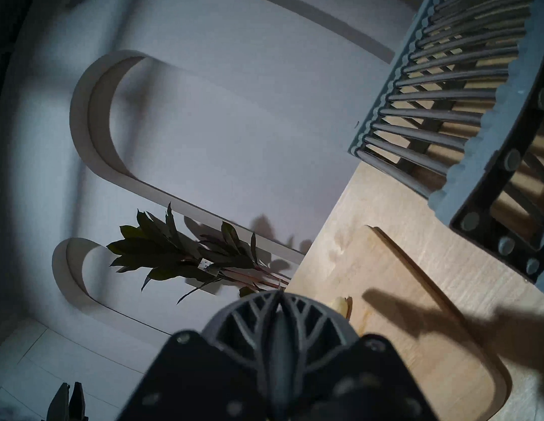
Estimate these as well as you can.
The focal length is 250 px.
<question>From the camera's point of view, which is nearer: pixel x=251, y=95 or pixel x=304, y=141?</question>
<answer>Should be pixel x=251, y=95.</answer>
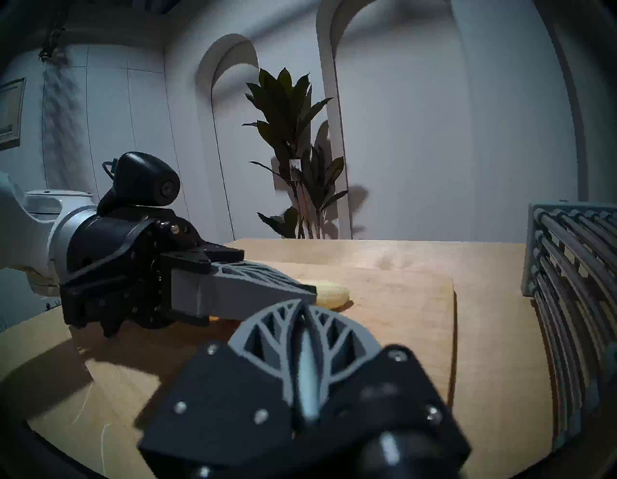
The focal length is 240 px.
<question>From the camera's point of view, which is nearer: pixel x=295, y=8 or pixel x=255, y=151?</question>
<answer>Should be pixel x=295, y=8.</answer>
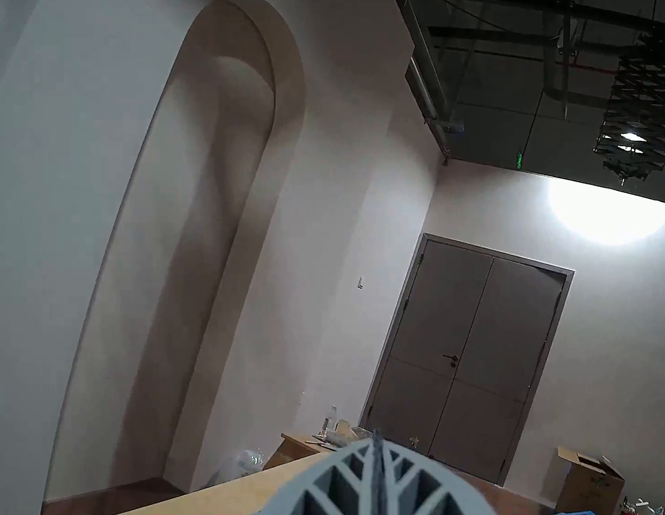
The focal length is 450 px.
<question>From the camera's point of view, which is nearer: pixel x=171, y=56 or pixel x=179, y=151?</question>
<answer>Should be pixel x=171, y=56.</answer>
